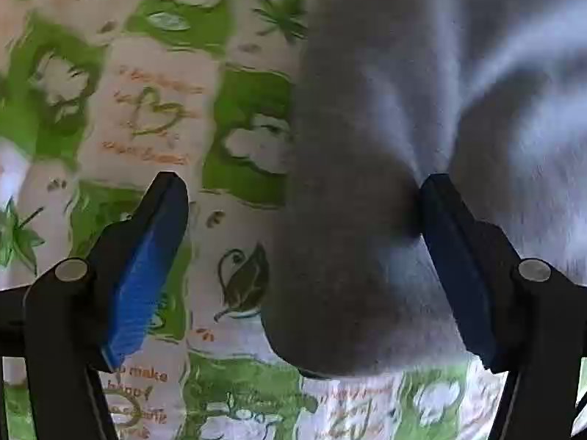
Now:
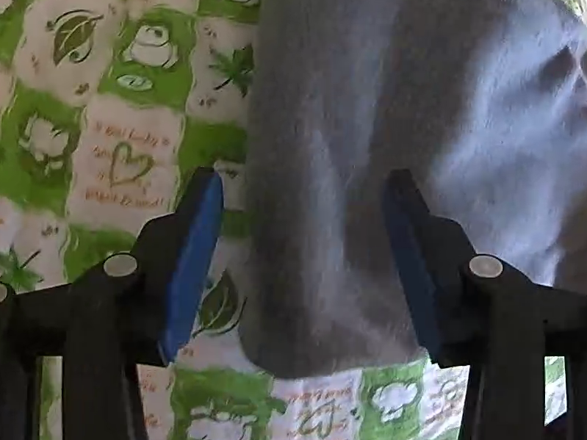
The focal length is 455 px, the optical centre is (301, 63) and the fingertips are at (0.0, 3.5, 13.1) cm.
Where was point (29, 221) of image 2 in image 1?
[34, 172]
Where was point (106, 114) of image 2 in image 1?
[132, 55]
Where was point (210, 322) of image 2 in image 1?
[236, 304]
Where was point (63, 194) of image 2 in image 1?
[76, 143]
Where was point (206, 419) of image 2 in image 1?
[224, 417]
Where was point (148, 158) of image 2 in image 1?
[177, 107]
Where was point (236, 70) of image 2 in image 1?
[284, 16]
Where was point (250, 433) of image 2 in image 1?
[273, 434]
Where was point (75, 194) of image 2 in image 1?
[89, 143]
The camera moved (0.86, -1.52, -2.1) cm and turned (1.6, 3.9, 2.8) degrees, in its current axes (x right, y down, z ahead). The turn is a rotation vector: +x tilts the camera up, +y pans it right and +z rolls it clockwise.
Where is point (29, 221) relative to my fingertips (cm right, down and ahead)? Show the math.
Match in image 1: (34, 172)
Lens distortion: too large to triangulate
Depth by eye ≈ 13.1 cm
Right of the camera ≈ -9.5 cm
Down from the camera ≈ 5.5 cm
From the fingertips = (right, down, depth) - fingertips = (-9.5, 5.5, 13.1) - (0.0, 3.5, 13.1) = (-9.5, 2.0, 0.0) cm
Would the fingertips close on that exact spot? no
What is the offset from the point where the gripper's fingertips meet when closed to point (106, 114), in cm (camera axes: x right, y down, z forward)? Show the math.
Match in image 1: (132, 55)
Lens distortion: too large to triangulate
Depth by eye ≈ 16.0 cm
Right of the camera ≈ -7.4 cm
Down from the camera ≈ 1.9 cm
From the fingertips = (right, down, depth) - fingertips = (-7.4, 1.9, 16.0) - (0.0, 3.5, 13.1) = (-7.4, -1.6, 2.9) cm
Would the fingertips close on that exact spot? no
